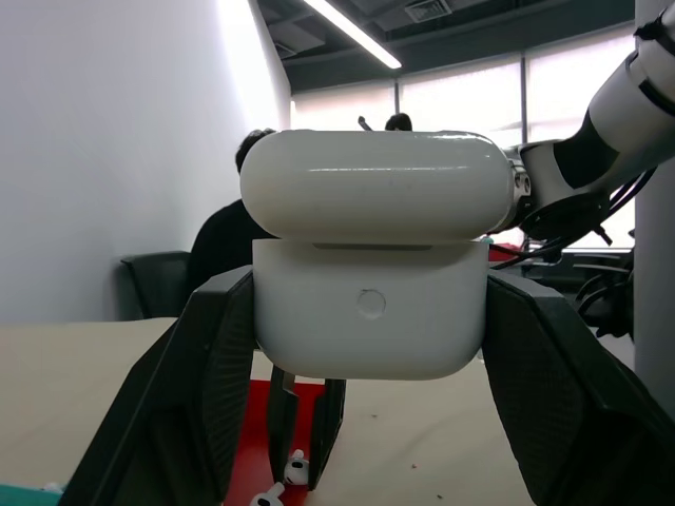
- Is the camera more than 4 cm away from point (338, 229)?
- yes
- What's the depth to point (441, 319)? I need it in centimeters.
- 8.4 cm
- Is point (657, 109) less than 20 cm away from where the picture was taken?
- no
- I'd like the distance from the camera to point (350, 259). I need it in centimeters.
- 8.6 cm
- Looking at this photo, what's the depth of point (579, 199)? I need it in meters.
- 0.325 m
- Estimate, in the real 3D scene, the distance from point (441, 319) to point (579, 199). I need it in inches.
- 11.8 in
